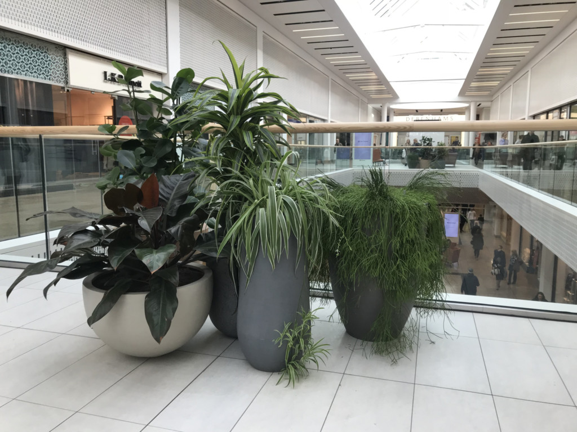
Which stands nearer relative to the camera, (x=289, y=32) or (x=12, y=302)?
(x=12, y=302)

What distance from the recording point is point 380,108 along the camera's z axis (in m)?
34.6

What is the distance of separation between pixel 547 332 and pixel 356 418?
55.4 inches

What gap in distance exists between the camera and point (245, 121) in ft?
7.43

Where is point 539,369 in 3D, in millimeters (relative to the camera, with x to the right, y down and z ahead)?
(1171, 719, 2143)

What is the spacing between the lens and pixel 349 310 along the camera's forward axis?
2396mm

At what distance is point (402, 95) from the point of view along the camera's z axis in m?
28.7

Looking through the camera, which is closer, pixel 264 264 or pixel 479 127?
pixel 264 264

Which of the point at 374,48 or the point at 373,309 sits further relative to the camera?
the point at 374,48

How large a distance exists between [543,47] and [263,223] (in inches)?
615

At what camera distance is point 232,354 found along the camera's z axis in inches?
91.6

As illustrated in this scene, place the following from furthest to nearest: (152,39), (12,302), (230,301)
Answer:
(152,39) > (12,302) > (230,301)

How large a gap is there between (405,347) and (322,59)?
16157 millimetres

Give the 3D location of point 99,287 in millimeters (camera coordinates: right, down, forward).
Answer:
(-934, 355, 2268)

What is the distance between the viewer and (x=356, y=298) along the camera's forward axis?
2.35m

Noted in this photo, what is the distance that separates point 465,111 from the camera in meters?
37.0

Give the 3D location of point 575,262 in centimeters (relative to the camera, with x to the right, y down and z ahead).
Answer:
(279, 46, 446)

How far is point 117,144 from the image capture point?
8.39 ft

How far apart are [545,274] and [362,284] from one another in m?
1.90

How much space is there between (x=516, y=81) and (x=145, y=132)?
780 inches

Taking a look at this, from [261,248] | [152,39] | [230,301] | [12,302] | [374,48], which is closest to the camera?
[261,248]

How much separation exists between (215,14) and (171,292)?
28.7 ft

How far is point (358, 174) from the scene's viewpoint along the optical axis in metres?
2.53
